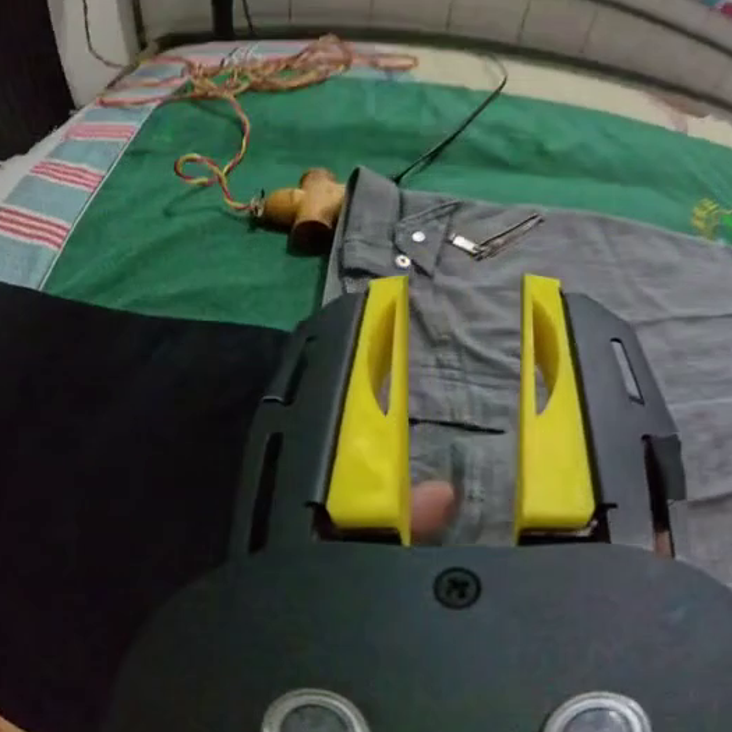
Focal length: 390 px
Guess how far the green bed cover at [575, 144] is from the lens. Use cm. 52.3 cm or so.
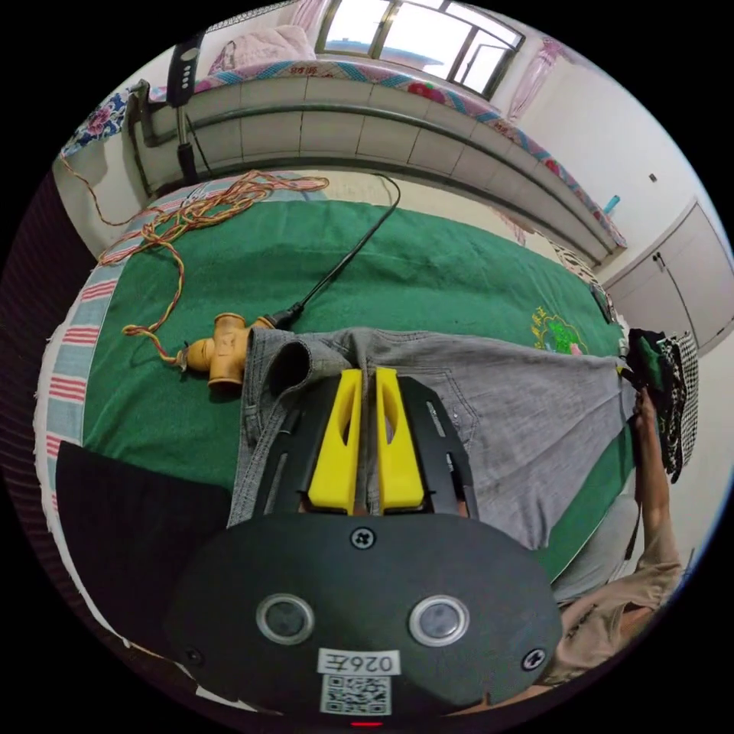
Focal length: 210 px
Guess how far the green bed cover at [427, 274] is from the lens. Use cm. 38.8 cm or so.
